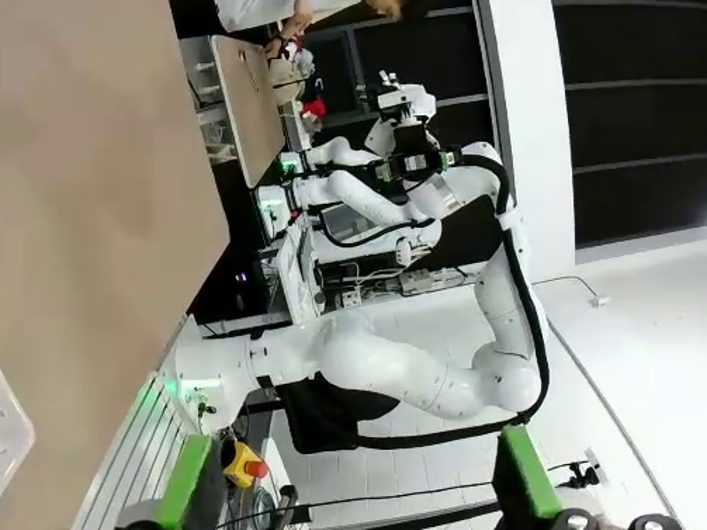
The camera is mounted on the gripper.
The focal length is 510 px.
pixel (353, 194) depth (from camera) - 197.9 cm
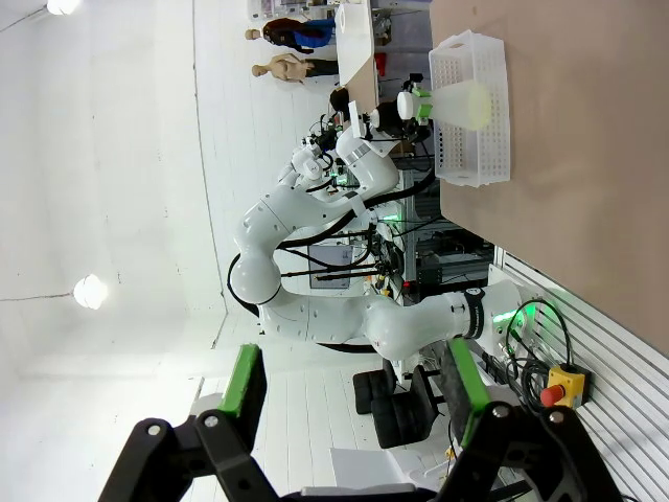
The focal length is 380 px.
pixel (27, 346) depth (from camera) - 386.7 cm
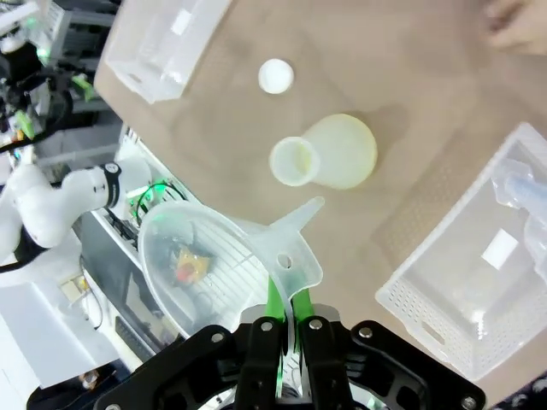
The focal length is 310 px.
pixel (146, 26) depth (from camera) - 54.7 cm
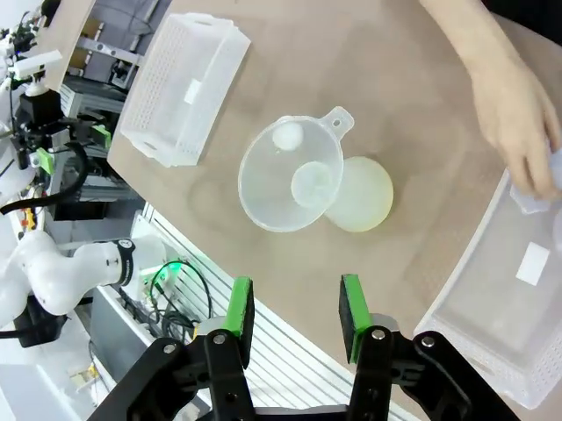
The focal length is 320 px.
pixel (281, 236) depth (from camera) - 51.6 cm
